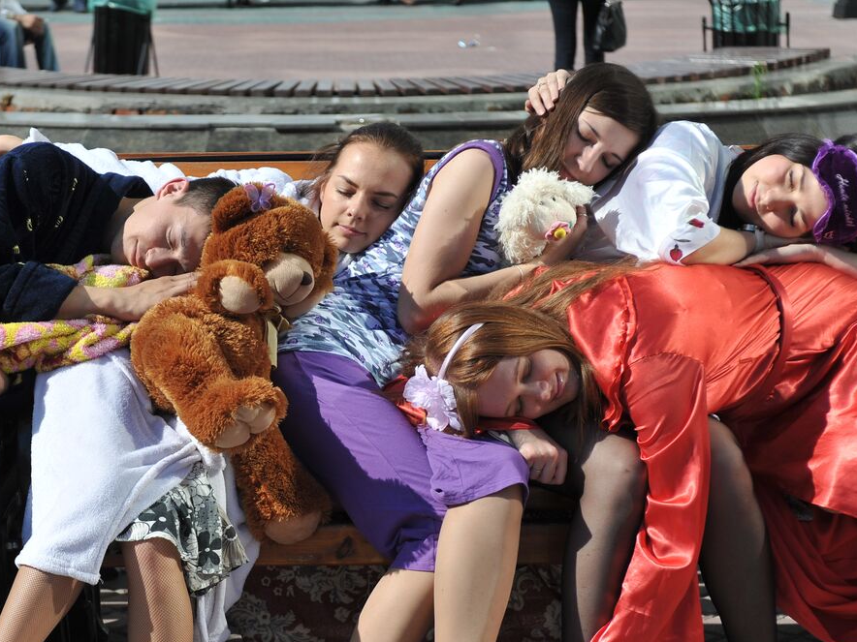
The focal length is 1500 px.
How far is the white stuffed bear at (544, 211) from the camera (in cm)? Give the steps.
Edge pixels: (566, 178), (507, 262)
Physical span ≈ 24.7 cm
Span in pixels = √((566 - 507)² + (262 - 178)²) = 103 px
Distance = focal length × physical span / span in pixels = 1500 × 24.7 / 103 = 359.7 cm
